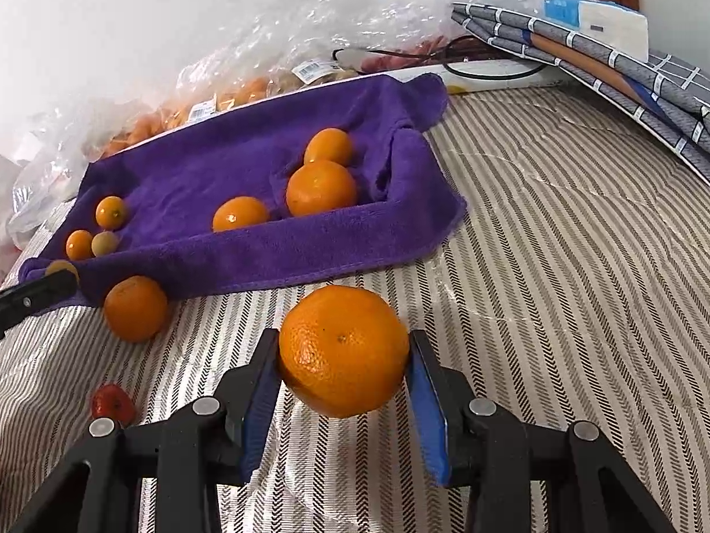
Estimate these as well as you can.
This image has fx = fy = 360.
Prompt: If something struck the small red fruit located at column 110, row 401 on its right as seen in the photo, would the small red fruit located at column 110, row 401 move toward the edge or the middle of the frame?
Response: The edge

Prompt: In the camera image, which way does the gripper travel when it goes straight from the large dimpled orange mandarin located at column 341, row 339 over to the small red fruit located at column 110, row 401: right or left?
Response: Left

